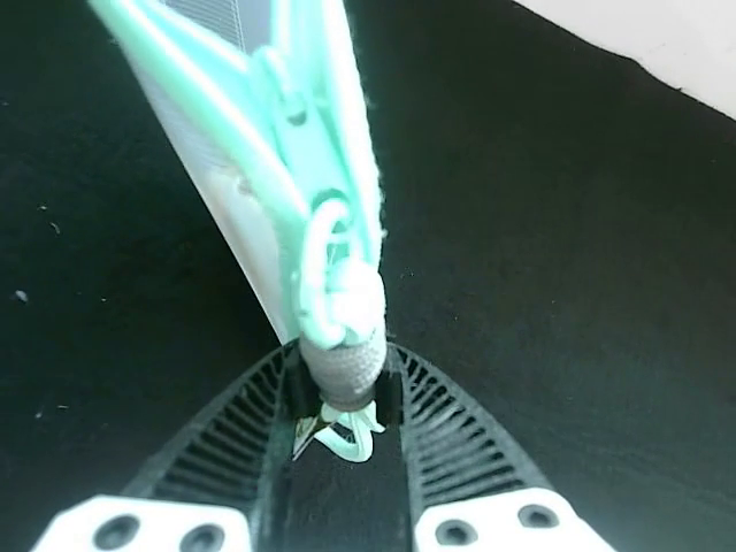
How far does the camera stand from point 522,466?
8.9cm

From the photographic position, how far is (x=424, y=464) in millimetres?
91

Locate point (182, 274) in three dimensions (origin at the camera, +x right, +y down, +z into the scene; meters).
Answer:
(-0.105, -0.001, 0.274)

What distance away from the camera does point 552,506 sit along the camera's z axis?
78mm

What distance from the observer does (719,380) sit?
1.067 ft

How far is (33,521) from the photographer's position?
0.22 meters

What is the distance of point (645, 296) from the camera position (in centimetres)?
33.8

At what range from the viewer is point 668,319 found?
13.18 inches

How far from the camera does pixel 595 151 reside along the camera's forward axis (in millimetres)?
376

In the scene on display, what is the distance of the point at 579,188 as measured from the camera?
359mm

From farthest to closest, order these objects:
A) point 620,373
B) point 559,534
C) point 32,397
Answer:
point 620,373
point 32,397
point 559,534

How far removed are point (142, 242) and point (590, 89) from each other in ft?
1.11

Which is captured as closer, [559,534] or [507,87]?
[559,534]

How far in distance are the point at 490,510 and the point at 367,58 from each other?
338 millimetres

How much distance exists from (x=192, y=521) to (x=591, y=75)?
429 mm

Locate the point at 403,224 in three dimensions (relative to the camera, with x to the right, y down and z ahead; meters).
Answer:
(0.014, -0.032, 0.316)

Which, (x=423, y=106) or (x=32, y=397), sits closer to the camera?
(x=32, y=397)

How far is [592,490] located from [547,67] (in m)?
0.30

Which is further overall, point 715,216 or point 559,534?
point 715,216

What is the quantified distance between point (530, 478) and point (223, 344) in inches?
8.16

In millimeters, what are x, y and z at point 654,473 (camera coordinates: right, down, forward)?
(154, 111, 292)

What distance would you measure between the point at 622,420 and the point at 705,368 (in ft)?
0.24

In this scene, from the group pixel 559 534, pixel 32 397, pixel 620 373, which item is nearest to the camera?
pixel 559 534
